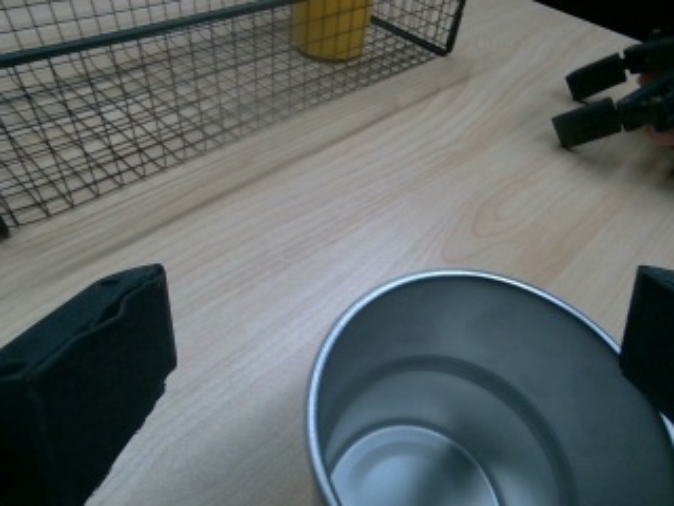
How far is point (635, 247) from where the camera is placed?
0.850 ft

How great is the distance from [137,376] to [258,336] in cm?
12.6

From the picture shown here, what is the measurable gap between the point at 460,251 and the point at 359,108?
0.484ft

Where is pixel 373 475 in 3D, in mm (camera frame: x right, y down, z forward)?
(13, 78, 159)

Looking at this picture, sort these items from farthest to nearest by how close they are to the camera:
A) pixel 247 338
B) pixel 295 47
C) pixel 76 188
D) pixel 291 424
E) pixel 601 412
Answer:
pixel 295 47, pixel 76 188, pixel 247 338, pixel 291 424, pixel 601 412

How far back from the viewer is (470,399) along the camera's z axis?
0.506ft

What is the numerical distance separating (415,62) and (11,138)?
0.305 meters

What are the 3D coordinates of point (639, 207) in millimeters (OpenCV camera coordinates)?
(193, -29, 285)

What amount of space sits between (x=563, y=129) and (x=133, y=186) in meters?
0.278

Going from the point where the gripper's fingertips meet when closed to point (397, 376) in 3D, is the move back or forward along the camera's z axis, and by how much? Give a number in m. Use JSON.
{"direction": "forward", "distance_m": 0.038}

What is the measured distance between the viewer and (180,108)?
309mm

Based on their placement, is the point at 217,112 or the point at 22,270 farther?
the point at 217,112

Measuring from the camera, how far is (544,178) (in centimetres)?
29.6

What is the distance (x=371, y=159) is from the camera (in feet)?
0.957

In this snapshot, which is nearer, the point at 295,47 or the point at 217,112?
the point at 217,112

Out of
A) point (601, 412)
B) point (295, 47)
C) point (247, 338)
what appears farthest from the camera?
point (295, 47)

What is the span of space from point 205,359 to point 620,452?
14.7 cm

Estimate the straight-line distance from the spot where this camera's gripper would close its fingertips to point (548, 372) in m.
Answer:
0.061

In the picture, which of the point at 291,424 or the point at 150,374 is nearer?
the point at 150,374

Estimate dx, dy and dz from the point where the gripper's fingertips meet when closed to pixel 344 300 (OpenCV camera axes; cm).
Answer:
(-1.0, 1.6, 10.3)

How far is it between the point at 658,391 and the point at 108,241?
0.227m

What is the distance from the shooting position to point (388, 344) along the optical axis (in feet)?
0.447

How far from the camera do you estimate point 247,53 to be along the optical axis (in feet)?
1.222

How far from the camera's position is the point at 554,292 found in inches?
9.05

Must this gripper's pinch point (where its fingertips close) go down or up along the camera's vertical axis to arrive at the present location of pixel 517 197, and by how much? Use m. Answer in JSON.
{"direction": "up", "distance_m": 0.041}

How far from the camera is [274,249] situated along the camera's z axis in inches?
9.20

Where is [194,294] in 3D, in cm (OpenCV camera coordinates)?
(-6.5, 1.9, 21.0)
